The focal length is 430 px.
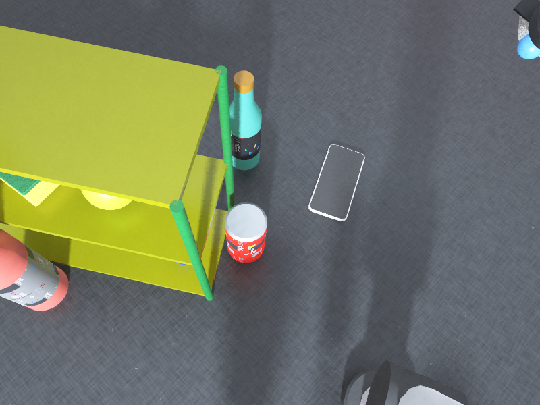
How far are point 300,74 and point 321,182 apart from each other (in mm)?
269

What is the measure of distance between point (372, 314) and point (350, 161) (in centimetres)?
29.5

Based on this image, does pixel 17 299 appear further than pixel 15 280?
Yes

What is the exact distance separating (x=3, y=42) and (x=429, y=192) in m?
0.721

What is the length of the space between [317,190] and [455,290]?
30.2 cm

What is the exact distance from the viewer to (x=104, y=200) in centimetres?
53.4

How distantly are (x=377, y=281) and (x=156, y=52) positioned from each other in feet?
2.189

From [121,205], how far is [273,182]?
34.4 centimetres

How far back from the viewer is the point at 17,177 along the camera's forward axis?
0.548 m

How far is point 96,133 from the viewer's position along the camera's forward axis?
41.0 centimetres

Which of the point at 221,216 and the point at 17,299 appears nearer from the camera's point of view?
the point at 17,299

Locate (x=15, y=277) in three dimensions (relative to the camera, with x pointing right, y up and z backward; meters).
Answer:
(-0.339, -0.100, -0.577)

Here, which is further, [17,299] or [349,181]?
[349,181]

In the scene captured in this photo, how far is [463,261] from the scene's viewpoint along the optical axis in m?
0.787

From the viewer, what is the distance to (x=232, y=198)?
2.379 ft

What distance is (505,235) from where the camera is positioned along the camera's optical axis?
2.665 feet

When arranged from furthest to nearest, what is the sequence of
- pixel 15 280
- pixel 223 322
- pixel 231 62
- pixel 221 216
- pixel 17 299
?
1. pixel 231 62
2. pixel 221 216
3. pixel 223 322
4. pixel 17 299
5. pixel 15 280

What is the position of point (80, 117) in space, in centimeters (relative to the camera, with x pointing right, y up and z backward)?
(-18.2, 8.1, -41.6)

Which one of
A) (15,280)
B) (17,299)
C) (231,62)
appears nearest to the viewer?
(15,280)

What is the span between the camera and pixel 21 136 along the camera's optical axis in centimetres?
40.4

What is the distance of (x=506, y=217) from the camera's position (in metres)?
0.828

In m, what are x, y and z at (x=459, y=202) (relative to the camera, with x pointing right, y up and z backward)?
(0.366, 0.001, -0.836)

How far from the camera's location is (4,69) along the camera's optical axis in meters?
0.434
